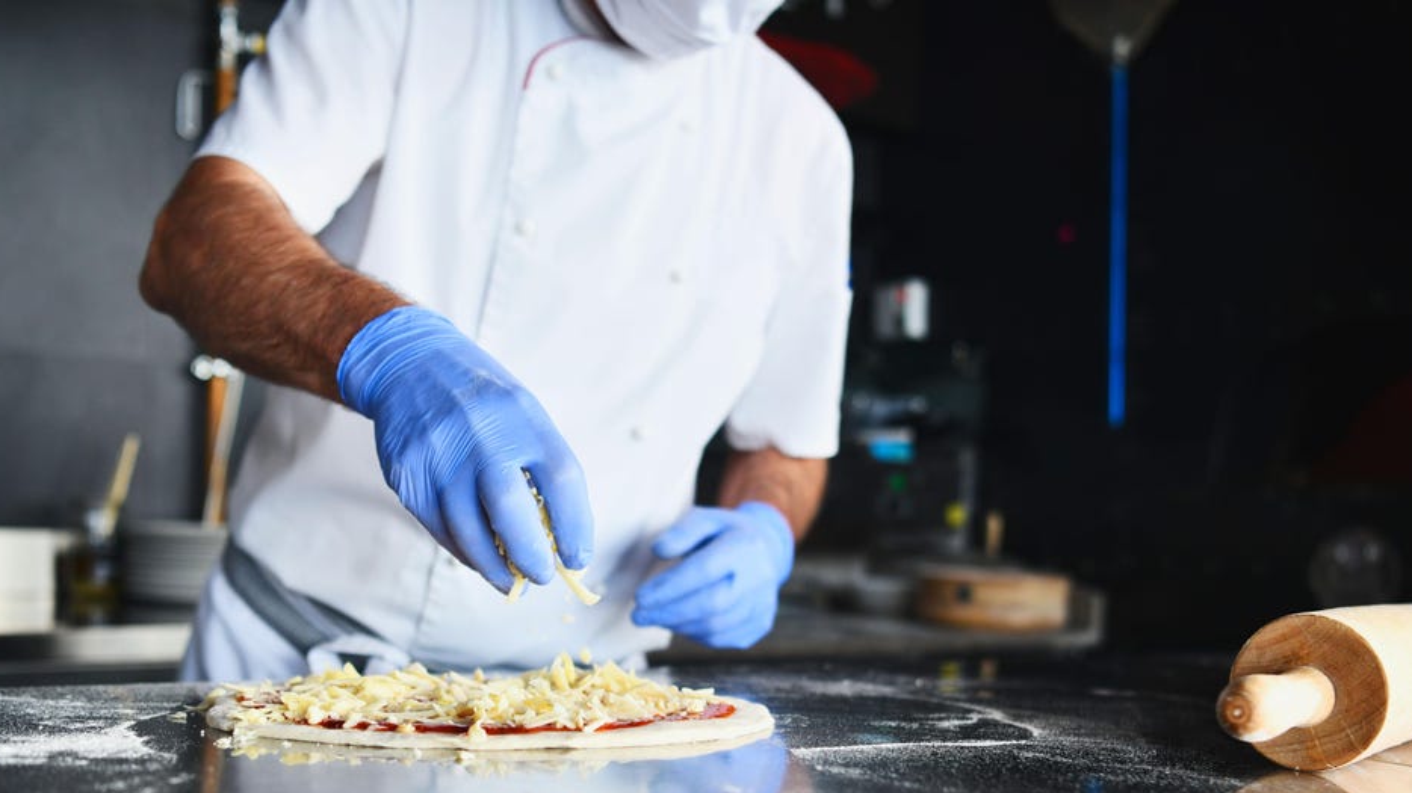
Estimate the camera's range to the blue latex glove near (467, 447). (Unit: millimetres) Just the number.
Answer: 1150
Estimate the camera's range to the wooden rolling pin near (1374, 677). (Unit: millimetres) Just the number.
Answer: 1078
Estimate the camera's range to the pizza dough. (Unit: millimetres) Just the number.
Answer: 1083
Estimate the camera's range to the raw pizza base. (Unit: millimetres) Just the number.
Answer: 1048
